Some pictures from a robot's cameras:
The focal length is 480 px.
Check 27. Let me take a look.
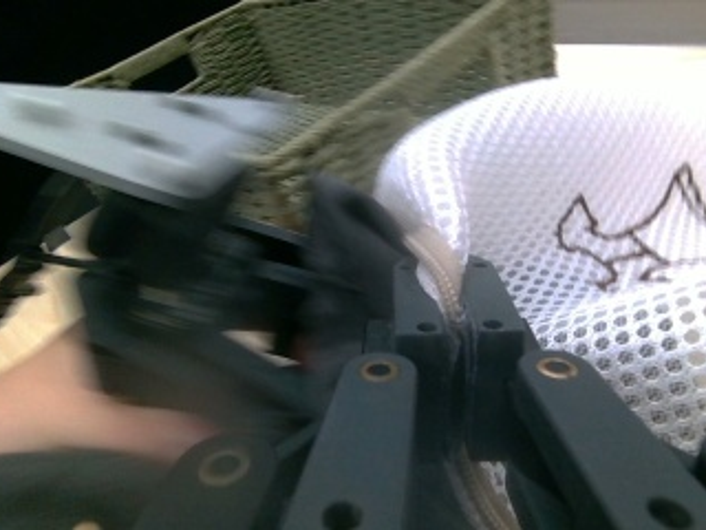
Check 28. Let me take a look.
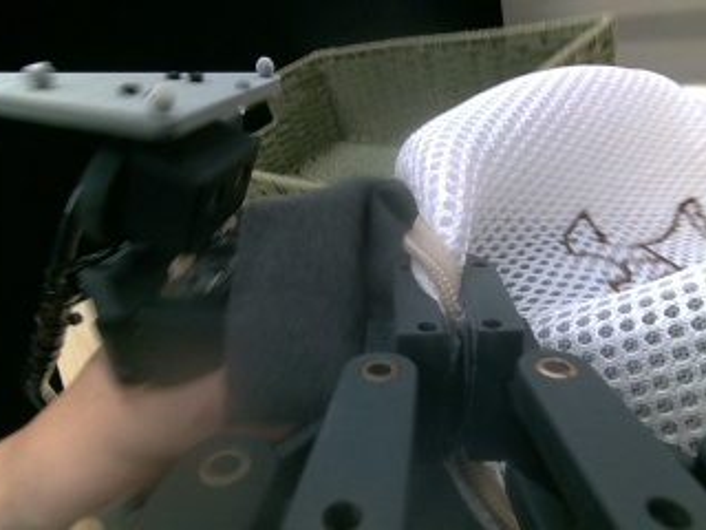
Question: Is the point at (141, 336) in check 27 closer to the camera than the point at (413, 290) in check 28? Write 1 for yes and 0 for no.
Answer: 0

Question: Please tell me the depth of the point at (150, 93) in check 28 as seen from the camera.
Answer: roughly 0.124m

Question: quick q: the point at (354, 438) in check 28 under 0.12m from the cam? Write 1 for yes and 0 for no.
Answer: 1

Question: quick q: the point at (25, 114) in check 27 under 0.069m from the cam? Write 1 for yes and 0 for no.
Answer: 0

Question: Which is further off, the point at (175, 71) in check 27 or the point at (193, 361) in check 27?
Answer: the point at (175, 71) in check 27

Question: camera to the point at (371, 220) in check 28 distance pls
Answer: roughly 0.128m

